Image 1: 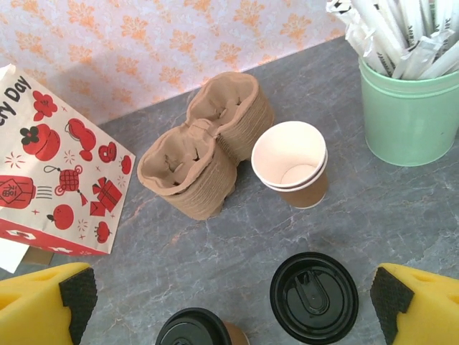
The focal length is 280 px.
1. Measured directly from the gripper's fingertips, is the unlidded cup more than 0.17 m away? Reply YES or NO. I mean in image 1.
YES.
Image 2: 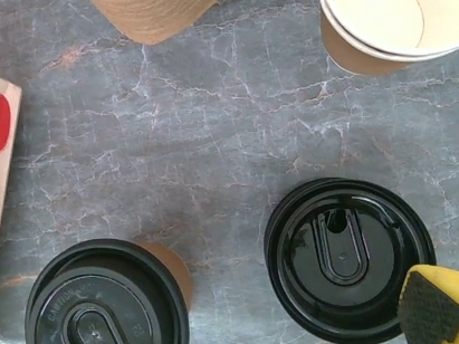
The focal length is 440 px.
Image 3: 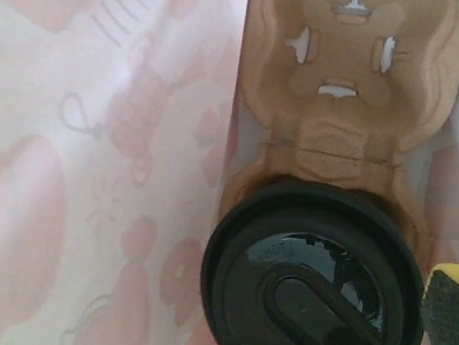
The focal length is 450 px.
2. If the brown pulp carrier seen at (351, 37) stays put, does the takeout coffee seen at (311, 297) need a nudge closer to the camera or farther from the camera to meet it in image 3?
Farther.
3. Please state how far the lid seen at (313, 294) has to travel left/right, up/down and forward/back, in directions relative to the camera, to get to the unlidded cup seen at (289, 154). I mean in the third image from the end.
0.010 m left; 0.156 m up; 0.081 m forward.
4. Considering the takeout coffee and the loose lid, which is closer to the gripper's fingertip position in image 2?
The takeout coffee.
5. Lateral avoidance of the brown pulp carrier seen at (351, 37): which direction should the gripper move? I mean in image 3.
Left.
